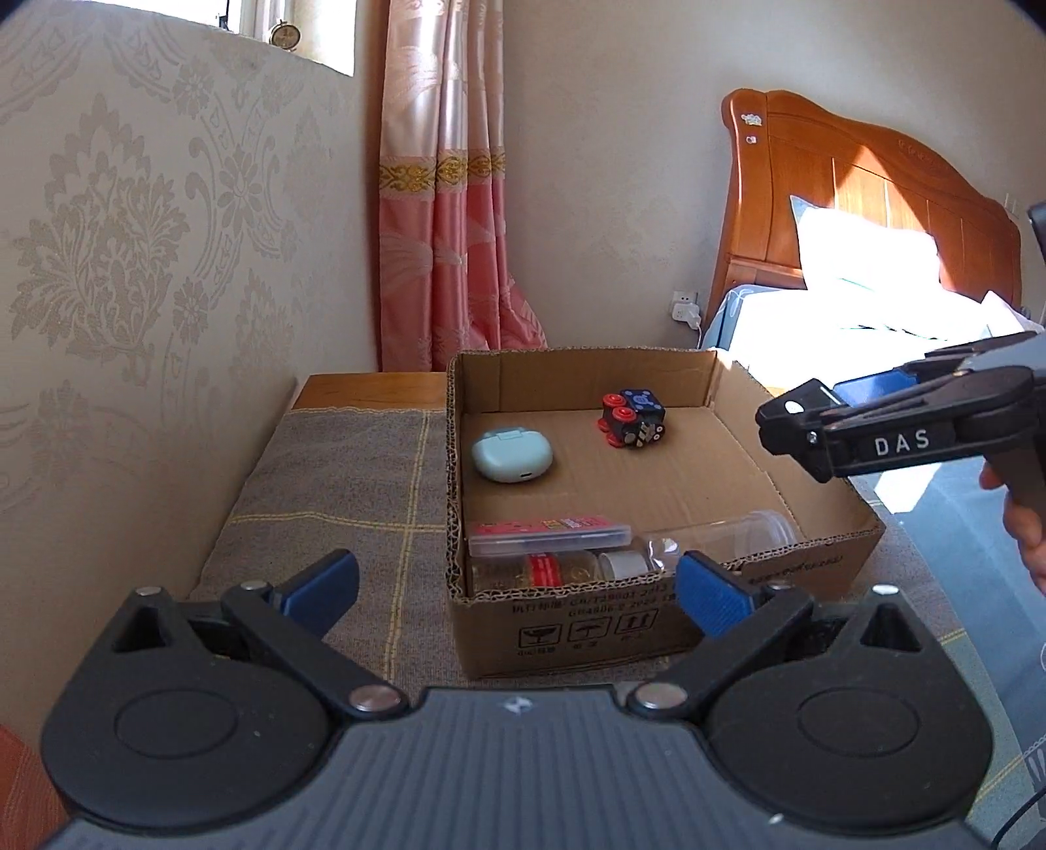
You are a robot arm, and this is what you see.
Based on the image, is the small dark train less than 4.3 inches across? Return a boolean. true
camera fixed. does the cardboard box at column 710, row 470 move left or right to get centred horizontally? left
